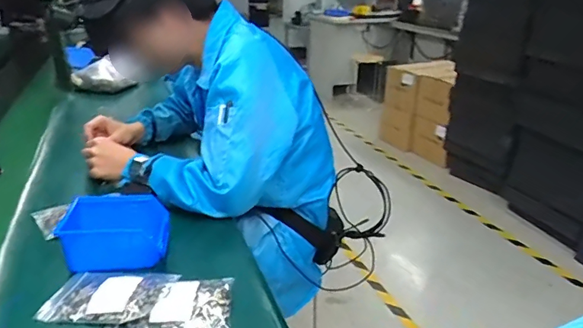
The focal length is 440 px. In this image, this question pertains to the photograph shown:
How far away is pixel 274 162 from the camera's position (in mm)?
847

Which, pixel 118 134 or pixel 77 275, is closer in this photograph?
pixel 77 275

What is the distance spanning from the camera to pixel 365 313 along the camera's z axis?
5.236 ft

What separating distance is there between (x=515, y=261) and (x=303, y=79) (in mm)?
1468

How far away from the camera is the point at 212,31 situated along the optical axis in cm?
88.3

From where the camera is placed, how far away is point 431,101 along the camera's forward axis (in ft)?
9.134

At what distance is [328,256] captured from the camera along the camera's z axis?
1099 mm

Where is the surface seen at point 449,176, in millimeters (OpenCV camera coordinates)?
(998, 77, 2795)

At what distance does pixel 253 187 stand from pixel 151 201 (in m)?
0.188

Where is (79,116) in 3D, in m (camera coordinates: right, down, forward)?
(-0.724, -0.161, 1.513)

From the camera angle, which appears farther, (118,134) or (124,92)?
(124,92)

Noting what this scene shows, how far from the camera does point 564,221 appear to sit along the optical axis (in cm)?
190.2

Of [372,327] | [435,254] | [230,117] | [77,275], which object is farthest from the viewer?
[435,254]

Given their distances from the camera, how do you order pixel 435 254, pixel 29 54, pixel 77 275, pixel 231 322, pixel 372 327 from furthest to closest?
1. pixel 29 54
2. pixel 435 254
3. pixel 372 327
4. pixel 77 275
5. pixel 231 322

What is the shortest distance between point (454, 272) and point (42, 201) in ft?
5.124

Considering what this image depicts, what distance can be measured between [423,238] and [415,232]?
41 millimetres

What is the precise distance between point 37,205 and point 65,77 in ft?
2.966

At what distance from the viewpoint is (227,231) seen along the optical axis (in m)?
0.775

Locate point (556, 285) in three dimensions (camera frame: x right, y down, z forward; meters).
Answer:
(1.023, 0.471, 1.717)

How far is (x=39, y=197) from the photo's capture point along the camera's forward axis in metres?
0.812

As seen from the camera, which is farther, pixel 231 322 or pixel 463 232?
pixel 463 232

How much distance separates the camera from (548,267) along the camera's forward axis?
73.38 inches

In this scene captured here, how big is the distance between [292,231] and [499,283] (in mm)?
1154
